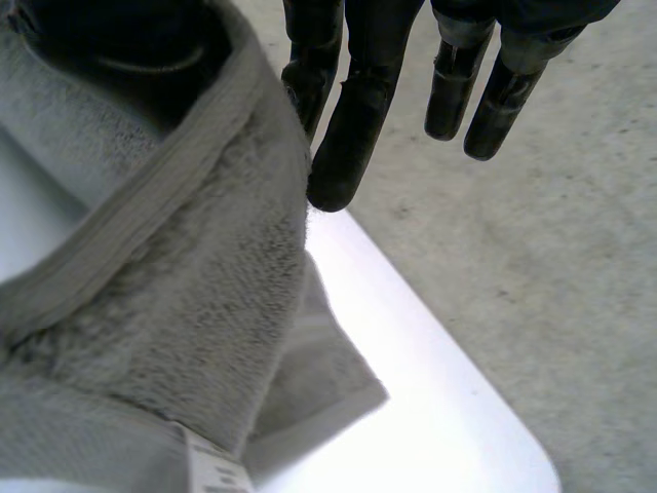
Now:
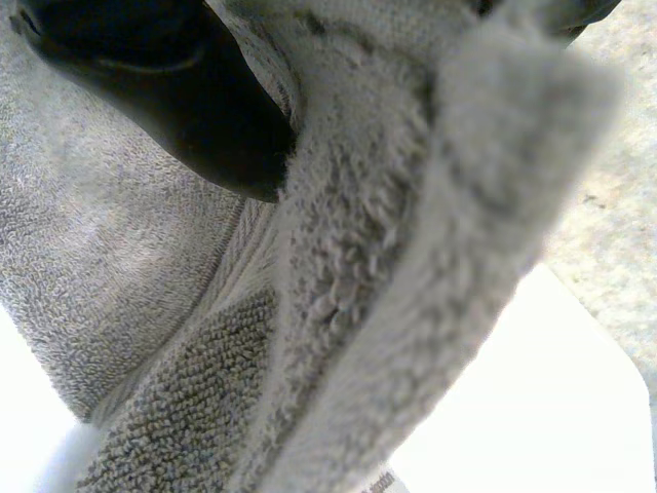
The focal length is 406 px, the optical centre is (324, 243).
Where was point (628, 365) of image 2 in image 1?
[542, 453]
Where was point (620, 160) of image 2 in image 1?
[523, 262]
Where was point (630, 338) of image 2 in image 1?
[542, 426]
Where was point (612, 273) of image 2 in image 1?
[524, 363]
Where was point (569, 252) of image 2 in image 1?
[487, 342]
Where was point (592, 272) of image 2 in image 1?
[507, 362]
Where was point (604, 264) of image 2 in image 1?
[516, 354]
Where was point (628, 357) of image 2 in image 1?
[542, 446]
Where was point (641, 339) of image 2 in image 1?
[551, 427]
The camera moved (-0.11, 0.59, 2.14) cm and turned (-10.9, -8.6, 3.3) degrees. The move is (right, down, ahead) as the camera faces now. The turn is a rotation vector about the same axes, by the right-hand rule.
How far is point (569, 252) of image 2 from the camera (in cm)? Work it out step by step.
Same point in image 1: (487, 342)
Lens distortion: small
With the camera's turn undone = (487, 342) rotated by (10.9, 8.6, -3.3) degrees = (561, 255)
Disparity in x = 561 - 569 = -8 px, too small to triangulate
Depth by eye ~ 57.9 cm
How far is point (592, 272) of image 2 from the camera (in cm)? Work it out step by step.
Same point in image 1: (507, 362)
Lens distortion: small
With the camera's turn undone = (507, 362) rotated by (10.9, 8.6, -3.3) degrees = (583, 275)
Disparity in x = 583 - 592 = -9 px, too small to triangulate
Depth by eye ~ 56.8 cm
